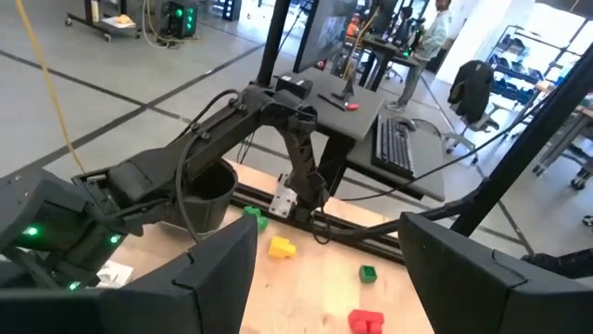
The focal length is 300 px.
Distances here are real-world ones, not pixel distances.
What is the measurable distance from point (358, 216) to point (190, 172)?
1.927 ft

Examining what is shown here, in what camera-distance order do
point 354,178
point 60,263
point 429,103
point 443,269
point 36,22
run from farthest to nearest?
point 429,103
point 36,22
point 354,178
point 60,263
point 443,269

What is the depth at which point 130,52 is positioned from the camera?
11.468 feet

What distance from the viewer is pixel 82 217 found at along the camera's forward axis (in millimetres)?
298

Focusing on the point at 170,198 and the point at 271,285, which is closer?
the point at 170,198

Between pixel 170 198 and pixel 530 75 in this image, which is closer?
pixel 170 198

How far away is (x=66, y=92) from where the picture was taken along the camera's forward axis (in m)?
2.444

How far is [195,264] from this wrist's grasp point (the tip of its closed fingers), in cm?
5.4

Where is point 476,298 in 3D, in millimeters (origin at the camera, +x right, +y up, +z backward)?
(39, -28, -65)

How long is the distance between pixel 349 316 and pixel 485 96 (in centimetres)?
346.5

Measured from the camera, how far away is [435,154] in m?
1.215

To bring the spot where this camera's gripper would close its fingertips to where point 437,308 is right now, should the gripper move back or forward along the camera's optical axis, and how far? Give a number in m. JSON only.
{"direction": "back", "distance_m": 0.029}

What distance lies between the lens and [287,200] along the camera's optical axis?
2.633 ft

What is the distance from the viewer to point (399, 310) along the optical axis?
64.9 cm

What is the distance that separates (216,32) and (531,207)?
16.917ft

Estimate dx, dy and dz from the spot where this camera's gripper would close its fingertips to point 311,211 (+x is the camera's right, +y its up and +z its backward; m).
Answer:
(0.022, -0.086, -0.649)

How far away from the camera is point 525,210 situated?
10.143 ft

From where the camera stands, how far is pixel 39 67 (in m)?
2.625

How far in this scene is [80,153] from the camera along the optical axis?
1.933m

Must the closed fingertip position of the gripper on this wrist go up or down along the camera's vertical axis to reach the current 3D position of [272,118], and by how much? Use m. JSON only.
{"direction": "up", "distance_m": 0.092}

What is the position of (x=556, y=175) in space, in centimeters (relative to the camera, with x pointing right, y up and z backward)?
(366.9, -8.1, -422.7)

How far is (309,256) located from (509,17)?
508.3 centimetres

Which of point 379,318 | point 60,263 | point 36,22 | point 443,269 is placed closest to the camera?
point 443,269

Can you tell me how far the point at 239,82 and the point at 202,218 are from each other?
343.3 centimetres

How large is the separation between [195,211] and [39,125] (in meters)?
2.202

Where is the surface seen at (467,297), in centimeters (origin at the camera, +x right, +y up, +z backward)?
(3.9, -2.9, -6.8)
